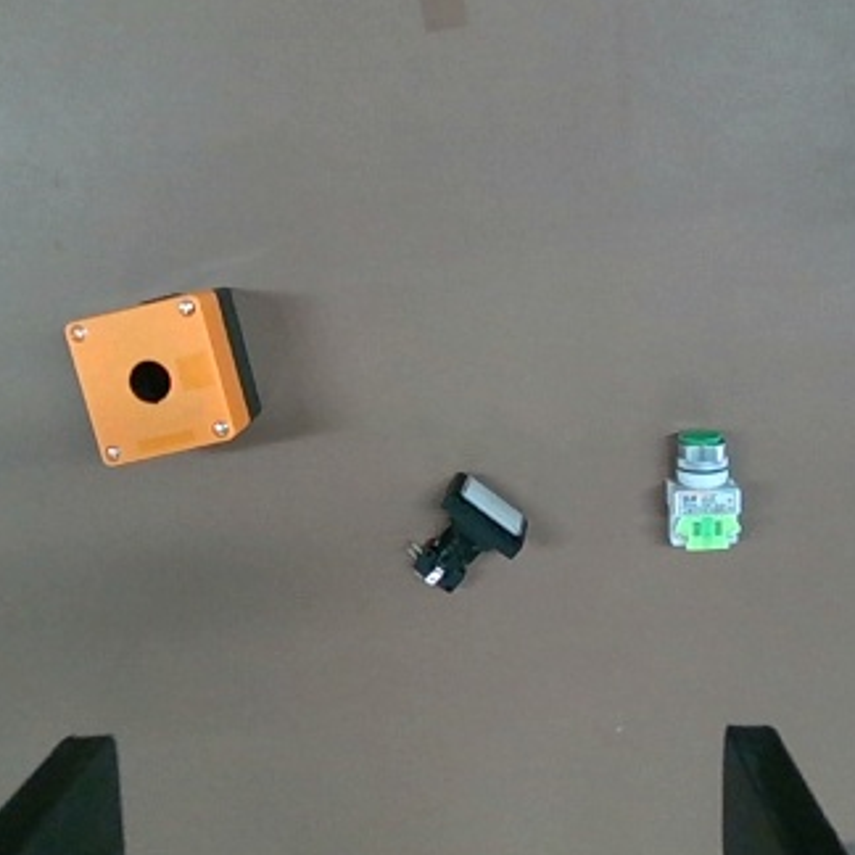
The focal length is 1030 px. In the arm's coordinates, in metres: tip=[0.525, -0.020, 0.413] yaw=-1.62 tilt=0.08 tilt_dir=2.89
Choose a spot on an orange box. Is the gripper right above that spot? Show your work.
Orange box: at (159, 368)
Spot straight below the gripper: (487, 356)
Offset right in the picture ≈ -0.165 m
Offset up in the picture ≈ 0.006 m
Picture right, in the arm's axes = (cos(yaw), sin(yaw)) = (cos(-1.62), sin(-1.62)) = (-0.049, -0.999)
Picture up, in the arm's axes = (-sin(yaw), cos(yaw)) = (0.999, -0.049)
Move = offset right × picture right + offset up × picture up = -0.165 × (-0.049, -0.999) + 0.006 × (0.999, -0.049) = (0.014, 0.165) m
Target = tip + move = (0.525, -0.020) + (0.014, 0.165) = (0.539, 0.145) m
Length of the move = √(0.014² + 0.165²) = 0.166 m
Lined up (within 0.02 m)? 0.166 ≥ 0.02, so no
